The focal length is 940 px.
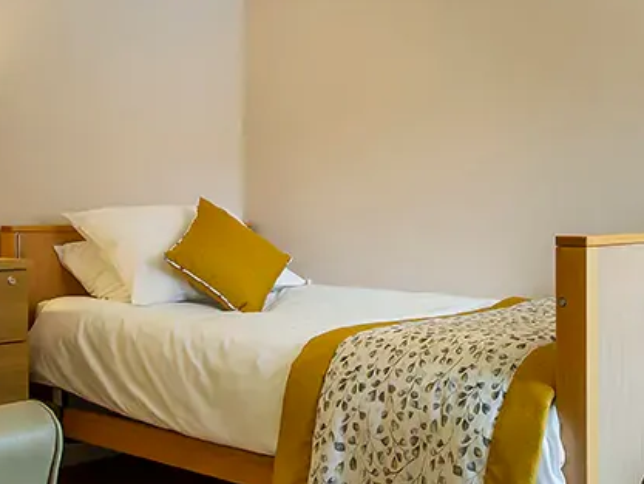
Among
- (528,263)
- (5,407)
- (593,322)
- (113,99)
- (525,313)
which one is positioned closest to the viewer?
(5,407)

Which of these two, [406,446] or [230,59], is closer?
[406,446]

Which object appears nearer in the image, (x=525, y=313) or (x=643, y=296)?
(x=643, y=296)

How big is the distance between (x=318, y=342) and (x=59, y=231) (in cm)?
158

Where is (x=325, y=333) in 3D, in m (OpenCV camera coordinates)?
(0.01, 0.24, 2.54)

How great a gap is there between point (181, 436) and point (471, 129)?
151 cm

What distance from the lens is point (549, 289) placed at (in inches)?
128

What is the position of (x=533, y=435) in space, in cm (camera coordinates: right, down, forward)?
(44, 40, 191)

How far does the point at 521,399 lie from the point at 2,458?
1.14 meters

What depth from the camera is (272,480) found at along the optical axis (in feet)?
8.10

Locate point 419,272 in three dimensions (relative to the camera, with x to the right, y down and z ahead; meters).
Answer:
(0.38, 0.12, 3.64)

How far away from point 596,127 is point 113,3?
6.59 ft

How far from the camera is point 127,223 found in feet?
11.5

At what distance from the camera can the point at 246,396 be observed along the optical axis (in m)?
2.52

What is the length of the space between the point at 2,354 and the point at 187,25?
1.69m

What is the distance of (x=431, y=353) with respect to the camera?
219cm

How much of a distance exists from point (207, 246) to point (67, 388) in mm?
654

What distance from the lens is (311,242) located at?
13.2ft

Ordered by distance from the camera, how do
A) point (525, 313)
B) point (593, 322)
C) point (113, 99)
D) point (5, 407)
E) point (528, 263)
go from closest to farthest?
1. point (5, 407)
2. point (593, 322)
3. point (525, 313)
4. point (528, 263)
5. point (113, 99)

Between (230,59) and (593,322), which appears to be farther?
(230,59)

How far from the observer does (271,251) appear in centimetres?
349

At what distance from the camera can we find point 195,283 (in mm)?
3373

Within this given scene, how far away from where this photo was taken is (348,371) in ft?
7.50
